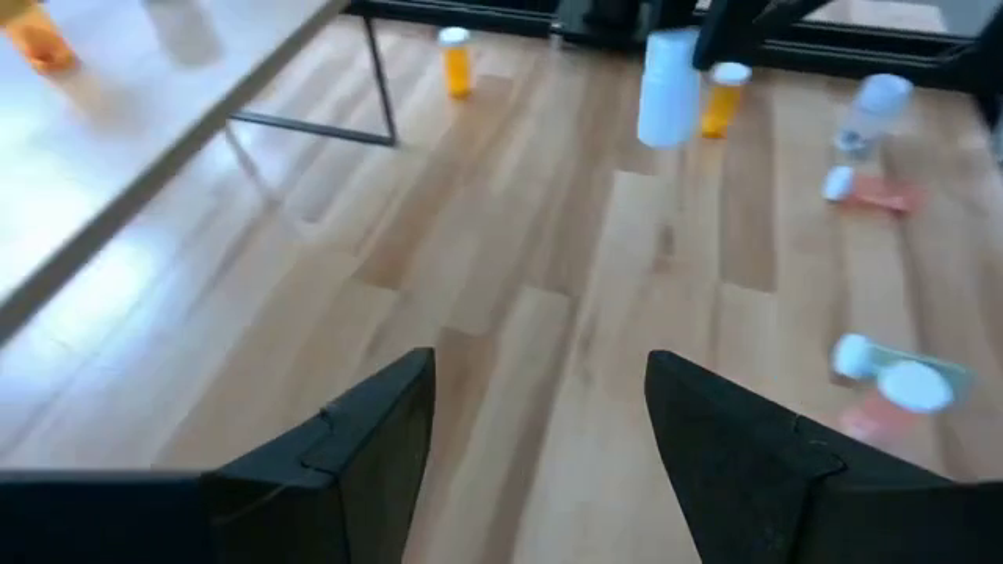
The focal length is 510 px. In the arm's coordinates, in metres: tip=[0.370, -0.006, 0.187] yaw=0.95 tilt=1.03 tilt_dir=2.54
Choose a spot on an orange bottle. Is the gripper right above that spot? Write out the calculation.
Orange bottle: pixel (28, 28)
Spot straight below the gripper: (538, 561)
Offset right in the image ≈ -0.277 m
Offset up in the image ≈ 0.236 m
Image right, in the arm's axes = (cos(yaw), sin(yaw)) = (cos(0.95), sin(0.95)) = (0.582, 0.813)
Image up, in the arm's axes = (-sin(yaw), cos(yaw)) = (-0.813, 0.582)
Move = offset right × image right + offset up × image up = -0.277 × (0.582, 0.813) + 0.236 × (-0.813, 0.582) = (-0.353, -0.088) m
Target = tip + move = (0.370, -0.006) + (-0.353, -0.088) = (0.017, -0.094) m
Distance to move = √((-0.353)² + (-0.088)²) = 0.364 m
Lined up (within 0.02 m)? 0.364 ≥ 0.02, so no
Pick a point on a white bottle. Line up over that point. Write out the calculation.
White bottle: pixel (669, 80)
Spot straight below the gripper: (538, 561)
Offset right in the image ≈ 0.086 m
Offset up in the image ≈ 0.231 m
Image right, in the arm's axes = (cos(yaw), sin(yaw)) = (cos(0.95), sin(0.95)) = (0.582, 0.813)
Image up, in the arm's axes = (-sin(yaw), cos(yaw)) = (-0.813, 0.582)
Move = offset right × image right + offset up × image up = 0.086 × (0.582, 0.813) + 0.231 × (-0.813, 0.582) = (-0.138, 0.204) m
Target = tip + move = (0.370, -0.006) + (-0.138, 0.204) = (0.232, 0.198) m
Distance to move = √((-0.138)² + 0.204²) = 0.246 m
Lined up before moving (within 0.02 m)? 0.246 ≥ 0.02, so no
